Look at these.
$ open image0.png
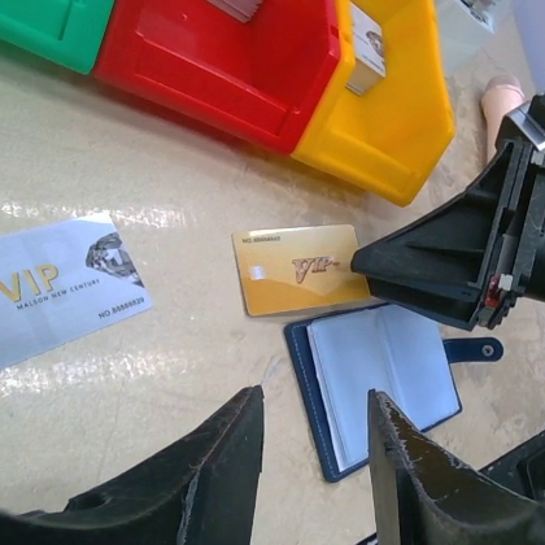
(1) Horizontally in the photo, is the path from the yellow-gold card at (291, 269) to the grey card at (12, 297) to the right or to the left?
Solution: left
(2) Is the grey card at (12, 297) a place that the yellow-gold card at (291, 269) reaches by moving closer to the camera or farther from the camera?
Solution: closer
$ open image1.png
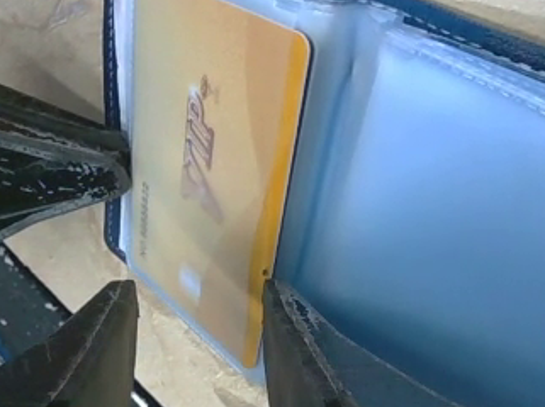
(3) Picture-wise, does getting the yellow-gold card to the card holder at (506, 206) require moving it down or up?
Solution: down
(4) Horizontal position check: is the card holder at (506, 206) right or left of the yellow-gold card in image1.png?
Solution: right
